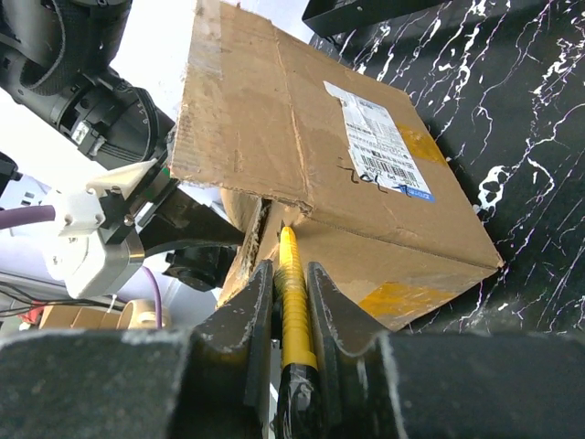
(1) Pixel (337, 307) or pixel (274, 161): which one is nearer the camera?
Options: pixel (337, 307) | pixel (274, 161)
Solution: pixel (337, 307)
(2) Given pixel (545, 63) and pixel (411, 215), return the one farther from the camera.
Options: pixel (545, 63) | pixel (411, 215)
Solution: pixel (545, 63)
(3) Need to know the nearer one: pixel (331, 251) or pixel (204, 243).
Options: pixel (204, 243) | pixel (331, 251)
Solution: pixel (331, 251)
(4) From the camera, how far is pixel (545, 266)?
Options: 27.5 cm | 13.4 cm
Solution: 27.5 cm
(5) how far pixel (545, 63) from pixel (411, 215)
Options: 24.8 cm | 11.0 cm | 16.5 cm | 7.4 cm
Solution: 24.8 cm
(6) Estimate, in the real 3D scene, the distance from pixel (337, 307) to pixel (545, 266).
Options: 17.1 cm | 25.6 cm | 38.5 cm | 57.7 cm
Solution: 25.6 cm
